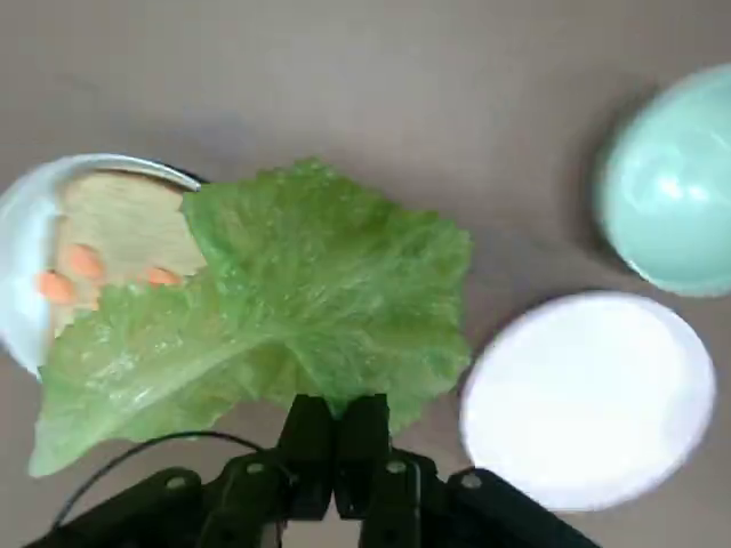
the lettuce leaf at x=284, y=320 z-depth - 14.5 centimetres
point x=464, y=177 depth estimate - 28.8 centimetres
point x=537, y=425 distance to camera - 34.2 centimetres
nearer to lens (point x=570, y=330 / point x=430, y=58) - point x=430, y=58
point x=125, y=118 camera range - 27.3 centimetres
